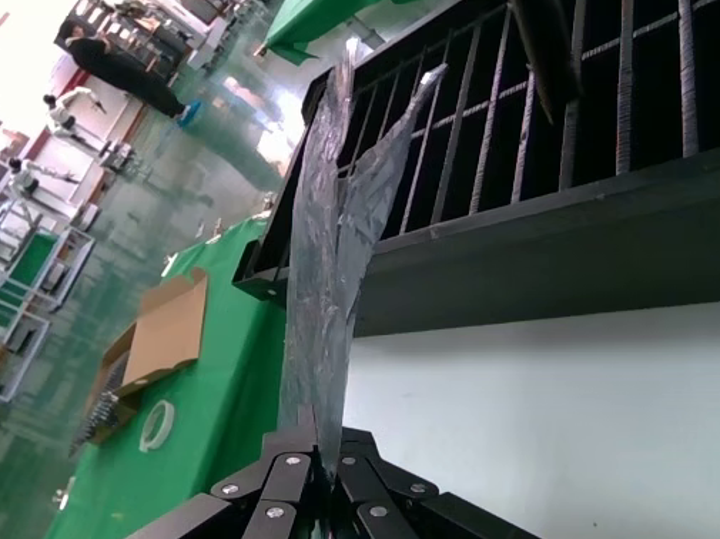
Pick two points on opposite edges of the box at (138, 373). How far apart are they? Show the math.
Actual size ≈ 44.0 cm
Endpoints: (92, 442), (206, 273)
Size in pixels = √((206 - 92)² + (442 - 273)²) = 204 px
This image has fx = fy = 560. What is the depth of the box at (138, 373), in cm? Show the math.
Distance from the camera = focal length · actual size / size in pixels = 560 · 44.0 / 204 = 120.8 cm
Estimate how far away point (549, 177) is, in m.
0.432
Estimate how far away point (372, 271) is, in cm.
50.2
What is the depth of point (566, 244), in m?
0.379
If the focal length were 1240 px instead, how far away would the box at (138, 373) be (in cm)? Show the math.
Distance from the camera = focal length · actual size / size in pixels = 1240 · 44.0 / 204 = 267.5 cm
